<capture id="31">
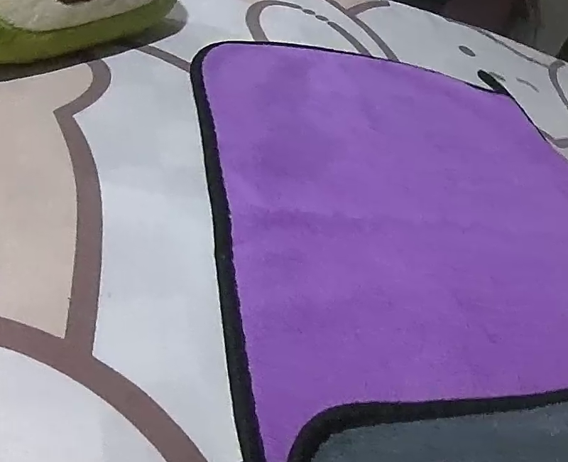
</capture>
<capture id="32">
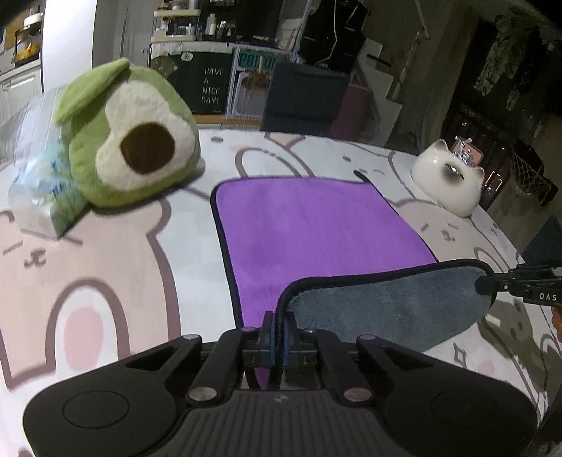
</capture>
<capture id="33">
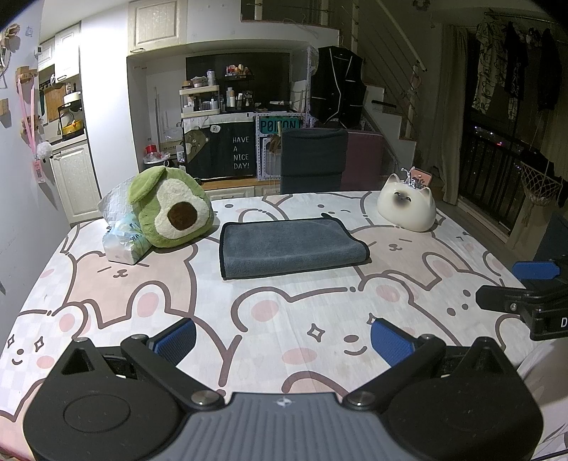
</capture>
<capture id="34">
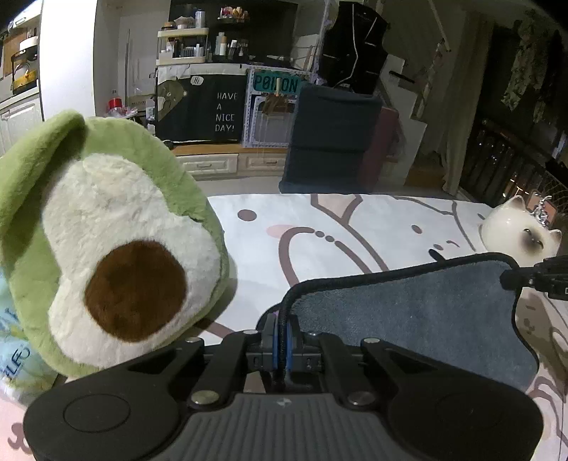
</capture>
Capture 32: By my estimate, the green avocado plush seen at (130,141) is 23 cm from the camera.
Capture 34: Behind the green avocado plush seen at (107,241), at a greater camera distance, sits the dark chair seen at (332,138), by 83 cm.
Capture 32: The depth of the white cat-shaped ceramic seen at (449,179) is 44 cm.
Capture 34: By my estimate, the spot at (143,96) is 155 cm from the camera.
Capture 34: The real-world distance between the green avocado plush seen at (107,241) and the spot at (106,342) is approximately 6 cm.
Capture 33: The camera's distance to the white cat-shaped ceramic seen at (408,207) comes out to 62 cm.
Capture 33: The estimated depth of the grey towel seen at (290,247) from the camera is 55 cm.
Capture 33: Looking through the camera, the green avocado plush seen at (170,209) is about 53 cm away.
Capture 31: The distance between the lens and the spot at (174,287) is 21 cm.
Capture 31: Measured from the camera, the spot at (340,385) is 19 cm away.
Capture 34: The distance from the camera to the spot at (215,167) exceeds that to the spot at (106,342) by 164 cm.
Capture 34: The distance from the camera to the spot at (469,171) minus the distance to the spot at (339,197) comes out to 191 cm.
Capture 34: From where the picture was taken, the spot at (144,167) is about 15 cm away.
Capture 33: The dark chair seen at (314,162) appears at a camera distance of 136 cm.
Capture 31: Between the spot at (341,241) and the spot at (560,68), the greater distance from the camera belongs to the spot at (560,68).
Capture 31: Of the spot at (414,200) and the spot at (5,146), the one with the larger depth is the spot at (414,200).
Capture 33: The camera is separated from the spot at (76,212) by 196 cm.
